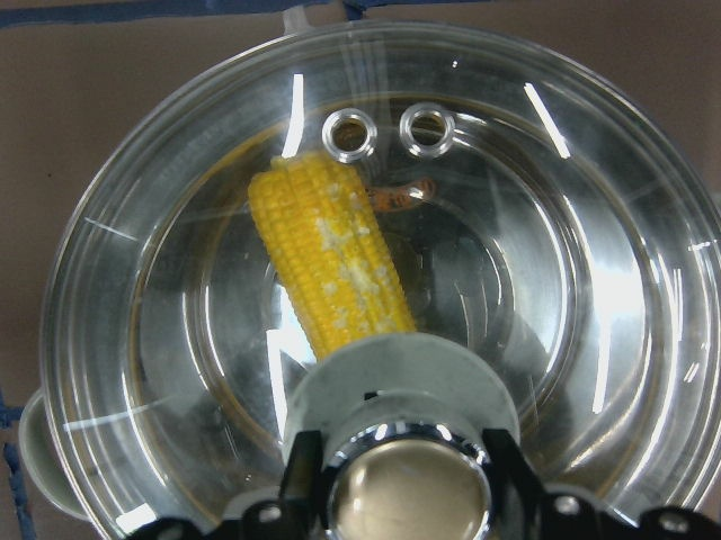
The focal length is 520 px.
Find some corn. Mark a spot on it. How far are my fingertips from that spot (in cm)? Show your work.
Where the fingertips would meet: pixel (401, 458), depth ~ 16.0 cm
Corn: pixel (311, 210), depth ~ 21.7 cm
Ahead = object depth - fingertip depth = 21.7 - 16.0 = 5.7 cm
Right of the fingertips ~ -3.3 cm
Down from the fingertips ~ -8.2 cm
Distance = sqrt(ahead**2 + right**2 + down**2) = sqrt(5.7**2 + (-3.3)**2 + (-8.2)**2) = 10.5 cm
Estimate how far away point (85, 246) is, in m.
0.178
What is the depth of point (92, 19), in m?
0.287
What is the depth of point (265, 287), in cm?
27.8
